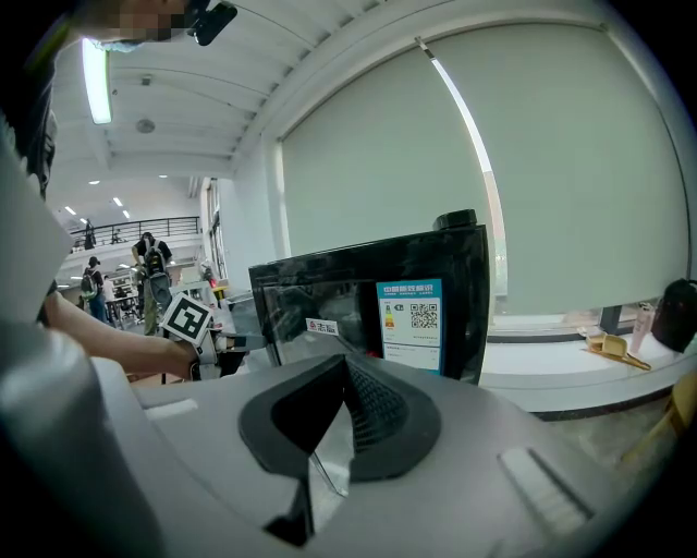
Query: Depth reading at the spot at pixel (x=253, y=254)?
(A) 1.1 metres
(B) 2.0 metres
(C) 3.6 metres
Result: B
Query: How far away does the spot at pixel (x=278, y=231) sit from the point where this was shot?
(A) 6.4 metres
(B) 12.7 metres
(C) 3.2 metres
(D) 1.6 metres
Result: D
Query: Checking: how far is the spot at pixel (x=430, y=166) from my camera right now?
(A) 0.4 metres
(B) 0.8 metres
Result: B
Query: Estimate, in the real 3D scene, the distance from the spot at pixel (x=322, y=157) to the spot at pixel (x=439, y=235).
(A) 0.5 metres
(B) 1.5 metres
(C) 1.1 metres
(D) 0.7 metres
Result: B
